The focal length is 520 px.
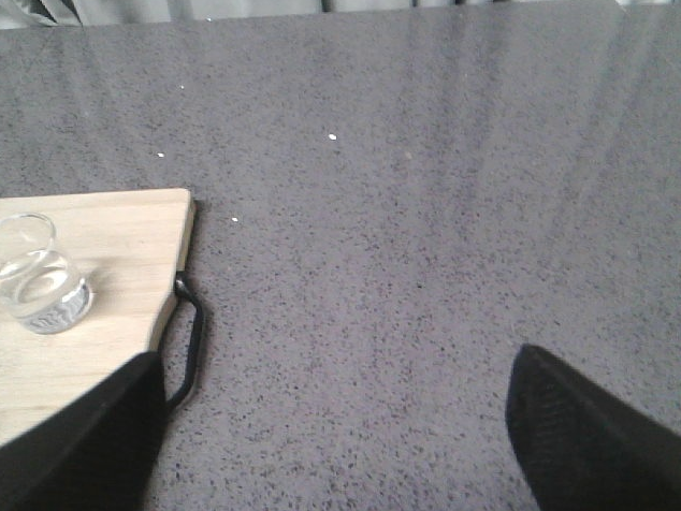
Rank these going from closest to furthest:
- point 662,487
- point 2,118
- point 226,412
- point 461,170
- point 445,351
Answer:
point 662,487 < point 226,412 < point 445,351 < point 461,170 < point 2,118

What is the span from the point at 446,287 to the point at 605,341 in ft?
0.334

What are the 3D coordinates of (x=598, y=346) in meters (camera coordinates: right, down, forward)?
(0.159, 0.056, 0.326)

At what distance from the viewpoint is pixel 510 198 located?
41.5 centimetres

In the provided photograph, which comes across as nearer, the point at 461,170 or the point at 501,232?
the point at 501,232

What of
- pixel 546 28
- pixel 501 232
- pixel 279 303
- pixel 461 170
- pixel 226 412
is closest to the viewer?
pixel 226 412

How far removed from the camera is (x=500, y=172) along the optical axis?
1.429 ft

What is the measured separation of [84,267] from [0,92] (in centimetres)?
31.1

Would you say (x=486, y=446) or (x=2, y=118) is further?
(x=2, y=118)

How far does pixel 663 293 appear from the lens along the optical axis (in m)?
0.350

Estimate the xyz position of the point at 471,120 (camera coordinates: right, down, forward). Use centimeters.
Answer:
(12.1, -12.5, 48.4)

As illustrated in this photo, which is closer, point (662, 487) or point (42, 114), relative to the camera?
point (662, 487)

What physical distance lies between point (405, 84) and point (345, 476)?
1.268ft

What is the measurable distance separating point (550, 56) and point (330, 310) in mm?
390

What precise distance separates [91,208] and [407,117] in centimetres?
28.3

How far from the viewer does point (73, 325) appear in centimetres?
33.0

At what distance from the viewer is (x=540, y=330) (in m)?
0.335

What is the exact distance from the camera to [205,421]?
30.5 centimetres

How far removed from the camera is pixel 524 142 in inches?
18.10

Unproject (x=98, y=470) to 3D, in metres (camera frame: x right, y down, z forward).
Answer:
(-0.038, 0.034, 0.085)

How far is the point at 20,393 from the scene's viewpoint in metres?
0.302

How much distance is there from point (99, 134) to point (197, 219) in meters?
0.161

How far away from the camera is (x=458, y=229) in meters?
0.395
